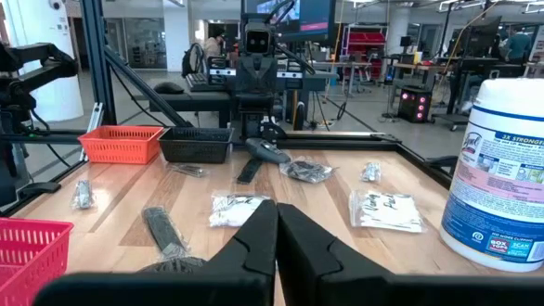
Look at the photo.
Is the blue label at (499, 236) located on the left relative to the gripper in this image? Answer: Nope.
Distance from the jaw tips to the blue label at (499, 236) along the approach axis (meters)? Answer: 0.193 m ahead.
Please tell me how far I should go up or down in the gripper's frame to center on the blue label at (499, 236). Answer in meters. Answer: It's 0.145 m down in the gripper's frame.
